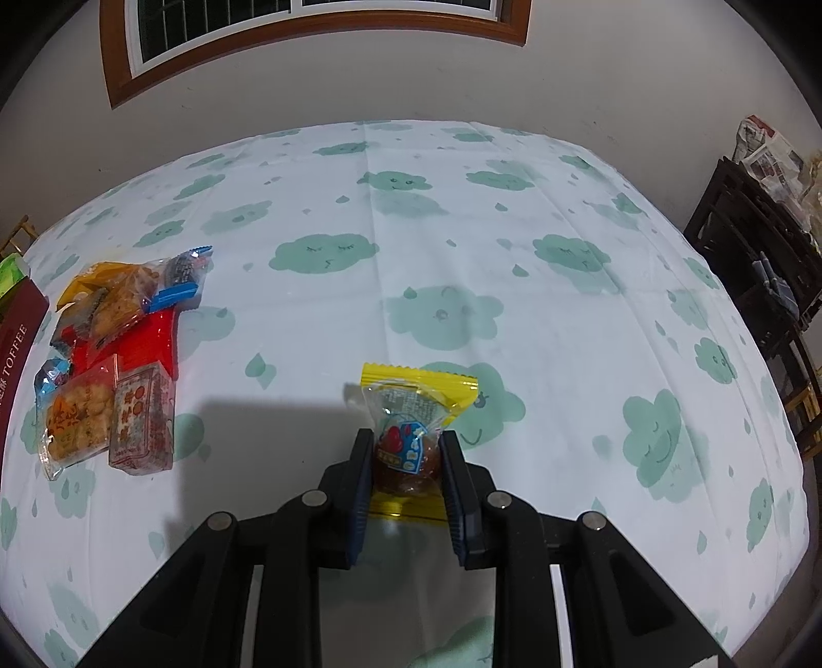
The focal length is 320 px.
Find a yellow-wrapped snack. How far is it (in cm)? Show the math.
Pixel: (409, 404)
Endpoints: (405, 496), (421, 369)
Span in the image = sqrt((421 - 405)^2 + (496 - 369)^2) = 128 px
True span ≈ 4.7 cm
Depth = focal length * true span / span in the image = 320 * 4.7 / 128 = 11.8 cm
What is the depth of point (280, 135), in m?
0.366
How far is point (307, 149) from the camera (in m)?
0.317
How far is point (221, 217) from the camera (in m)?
0.229
